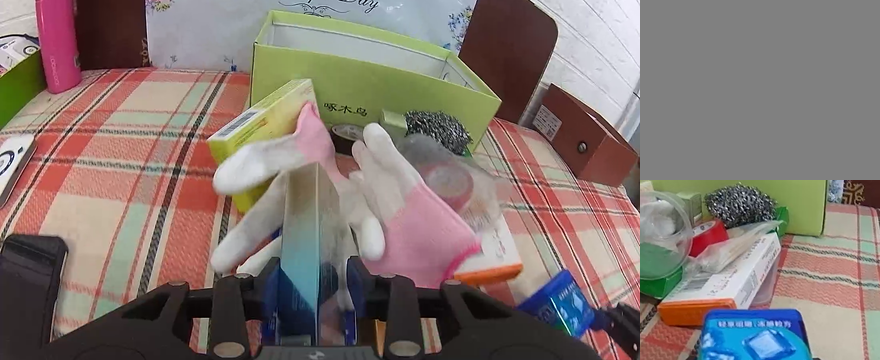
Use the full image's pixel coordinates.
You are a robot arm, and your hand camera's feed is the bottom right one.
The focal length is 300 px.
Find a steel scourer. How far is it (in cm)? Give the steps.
Location: (739, 202)
Endpoints: (709, 211), (772, 198)
Size in pixels = √((772 - 709)² + (211 - 198)²) = 64 px
Actual size ≈ 6.7 cm
Distance = focal length · actual size / size in pixels = 300 · 6.7 / 64 = 31.4 cm
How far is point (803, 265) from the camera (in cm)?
29.8
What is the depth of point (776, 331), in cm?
12.9
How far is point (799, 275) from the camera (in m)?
0.283
